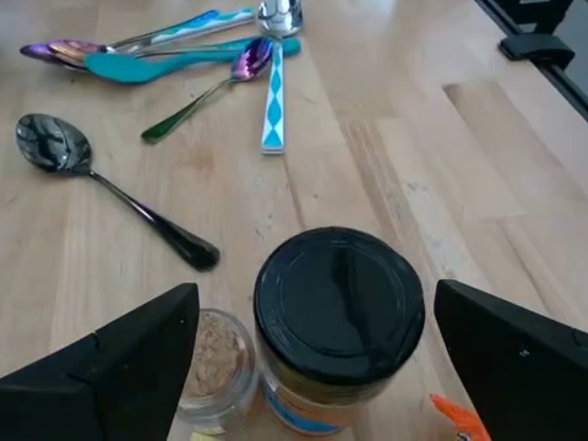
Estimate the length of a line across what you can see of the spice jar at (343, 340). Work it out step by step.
Physical size ≈ 4.2 cm
Opposite edges: (263, 263), (387, 382)
Size in pixels = sqrt((387 - 263)^2 + (382 - 263)^2) = 172 px
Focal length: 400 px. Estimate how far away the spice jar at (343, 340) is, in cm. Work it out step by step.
Depth = focal length * physical size / size in pixels = 400 * 4.2 / 172 = 9.8 cm
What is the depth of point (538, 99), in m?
0.31
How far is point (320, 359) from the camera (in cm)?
9.1
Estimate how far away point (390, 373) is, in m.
0.09
